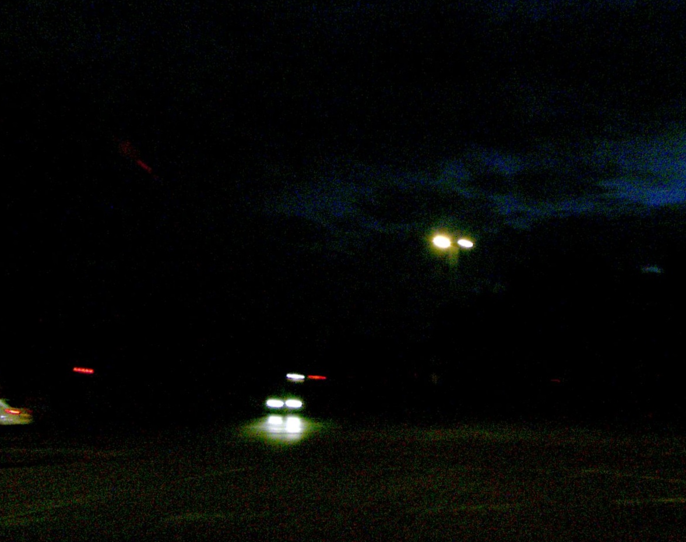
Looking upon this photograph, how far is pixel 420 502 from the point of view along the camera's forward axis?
749 cm

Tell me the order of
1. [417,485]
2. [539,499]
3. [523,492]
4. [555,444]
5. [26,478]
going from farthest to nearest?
[555,444], [26,478], [417,485], [523,492], [539,499]

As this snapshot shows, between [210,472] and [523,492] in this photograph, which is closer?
[523,492]

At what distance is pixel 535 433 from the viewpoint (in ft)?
65.4

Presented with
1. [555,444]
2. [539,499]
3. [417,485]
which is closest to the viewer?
[539,499]

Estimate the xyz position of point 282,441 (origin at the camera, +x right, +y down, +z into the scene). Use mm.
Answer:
(-2082, 5750, 17688)

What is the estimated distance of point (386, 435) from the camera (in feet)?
66.5

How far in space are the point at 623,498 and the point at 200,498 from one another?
6.83 meters

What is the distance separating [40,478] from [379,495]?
270 inches

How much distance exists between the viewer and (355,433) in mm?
20745

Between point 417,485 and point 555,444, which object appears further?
point 555,444

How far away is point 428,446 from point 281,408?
2326 centimetres

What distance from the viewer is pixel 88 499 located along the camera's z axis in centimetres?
824

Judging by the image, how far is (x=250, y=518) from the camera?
268 inches

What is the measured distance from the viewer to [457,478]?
965 cm

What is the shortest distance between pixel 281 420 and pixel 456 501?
2330cm

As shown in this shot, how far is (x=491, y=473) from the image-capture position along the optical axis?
10.2 meters

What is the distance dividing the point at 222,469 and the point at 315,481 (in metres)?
2.72

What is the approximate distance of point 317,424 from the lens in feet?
87.5

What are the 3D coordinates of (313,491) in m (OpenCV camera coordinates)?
(-0.52, 3.73, 8.63)

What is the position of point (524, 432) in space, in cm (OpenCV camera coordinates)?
(755, 647, 2061)

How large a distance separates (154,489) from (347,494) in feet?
11.4
